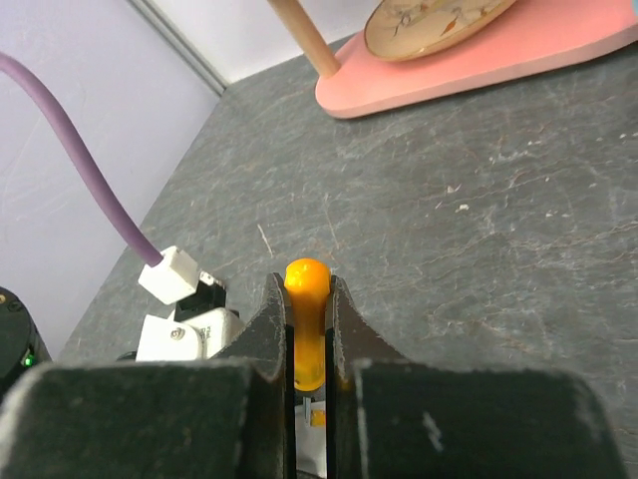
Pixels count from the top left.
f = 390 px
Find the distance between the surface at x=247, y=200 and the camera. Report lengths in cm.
53 cm
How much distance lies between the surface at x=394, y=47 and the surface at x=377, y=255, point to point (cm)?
25 cm
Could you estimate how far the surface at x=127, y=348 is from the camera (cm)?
51 cm
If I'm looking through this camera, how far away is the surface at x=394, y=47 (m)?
0.44 m
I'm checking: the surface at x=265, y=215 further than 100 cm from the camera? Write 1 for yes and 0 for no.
0
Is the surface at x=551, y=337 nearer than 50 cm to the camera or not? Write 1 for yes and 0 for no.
1
